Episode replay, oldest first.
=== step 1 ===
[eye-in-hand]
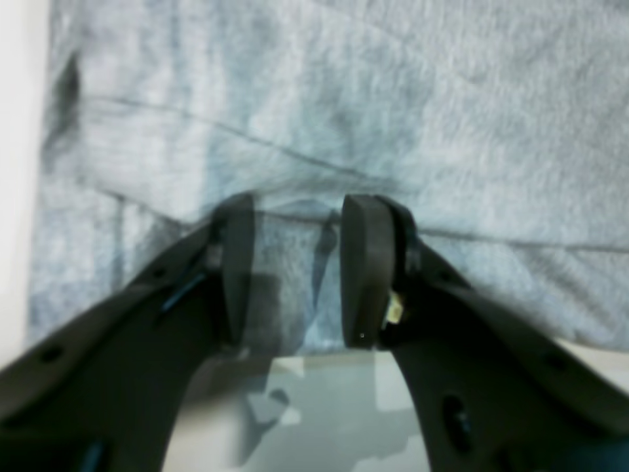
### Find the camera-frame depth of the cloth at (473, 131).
145 mm

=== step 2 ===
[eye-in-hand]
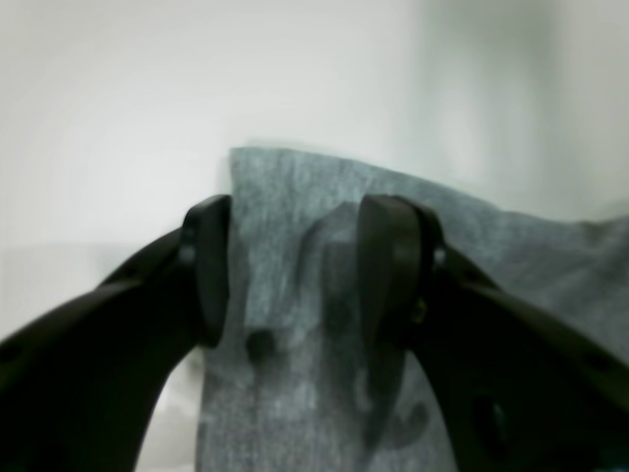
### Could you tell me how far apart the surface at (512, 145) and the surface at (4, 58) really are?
204 mm

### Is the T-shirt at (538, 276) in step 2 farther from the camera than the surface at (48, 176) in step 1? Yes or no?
Yes

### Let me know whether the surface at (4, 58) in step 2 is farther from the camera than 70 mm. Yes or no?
Yes

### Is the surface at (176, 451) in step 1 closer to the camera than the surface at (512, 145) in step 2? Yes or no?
Yes

